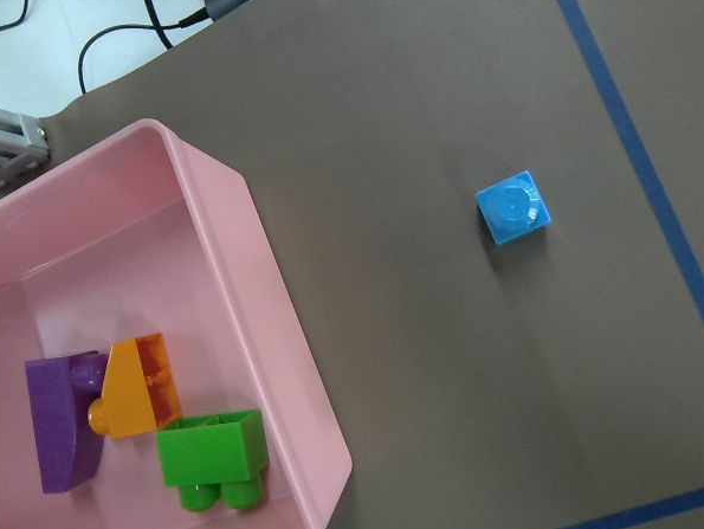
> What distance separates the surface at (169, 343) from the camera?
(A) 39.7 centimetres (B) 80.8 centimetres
A
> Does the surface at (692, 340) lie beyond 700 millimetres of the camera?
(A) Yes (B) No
B
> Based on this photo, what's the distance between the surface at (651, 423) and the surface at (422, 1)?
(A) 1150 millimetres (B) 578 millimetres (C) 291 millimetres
C
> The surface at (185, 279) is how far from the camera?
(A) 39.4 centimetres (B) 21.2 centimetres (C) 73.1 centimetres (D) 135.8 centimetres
A
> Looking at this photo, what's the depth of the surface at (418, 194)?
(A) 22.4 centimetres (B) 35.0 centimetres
B
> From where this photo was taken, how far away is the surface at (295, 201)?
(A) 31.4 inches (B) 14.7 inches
B
